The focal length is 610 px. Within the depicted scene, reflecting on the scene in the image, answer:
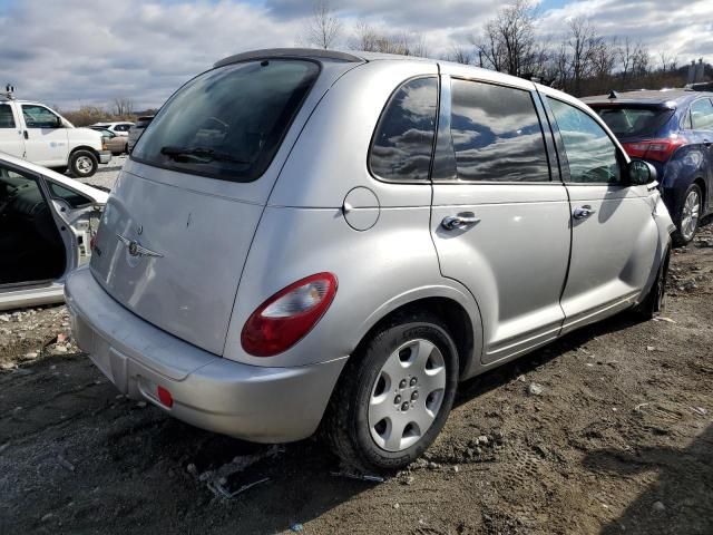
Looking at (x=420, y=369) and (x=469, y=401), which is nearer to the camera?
(x=420, y=369)

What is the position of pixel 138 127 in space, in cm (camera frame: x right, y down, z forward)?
(-615, -395, 1720)

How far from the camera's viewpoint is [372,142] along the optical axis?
248 centimetres

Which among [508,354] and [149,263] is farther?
[508,354]

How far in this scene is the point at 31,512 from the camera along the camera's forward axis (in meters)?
2.53

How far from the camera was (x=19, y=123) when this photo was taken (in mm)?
13836

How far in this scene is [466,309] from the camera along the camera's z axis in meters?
2.80

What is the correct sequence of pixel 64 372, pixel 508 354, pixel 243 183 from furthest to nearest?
pixel 64 372 → pixel 508 354 → pixel 243 183

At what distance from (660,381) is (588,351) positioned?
534mm

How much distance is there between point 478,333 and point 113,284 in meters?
1.73

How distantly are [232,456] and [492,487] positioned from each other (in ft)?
4.01

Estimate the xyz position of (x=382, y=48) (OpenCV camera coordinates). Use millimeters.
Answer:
(1379, -11528, 32062)

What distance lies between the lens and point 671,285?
5.64 meters

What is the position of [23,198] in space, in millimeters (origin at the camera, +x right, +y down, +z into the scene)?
(-2840, -585, 5199)

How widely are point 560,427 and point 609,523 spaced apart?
2.43 feet

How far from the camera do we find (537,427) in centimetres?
319

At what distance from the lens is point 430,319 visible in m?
2.68

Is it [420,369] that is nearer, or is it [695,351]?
[420,369]

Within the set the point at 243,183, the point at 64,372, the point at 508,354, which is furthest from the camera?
the point at 64,372

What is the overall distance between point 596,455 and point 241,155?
217 cm

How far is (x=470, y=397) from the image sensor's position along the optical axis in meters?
3.52

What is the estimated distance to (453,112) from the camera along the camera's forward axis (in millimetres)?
2852

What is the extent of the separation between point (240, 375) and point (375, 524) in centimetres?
88
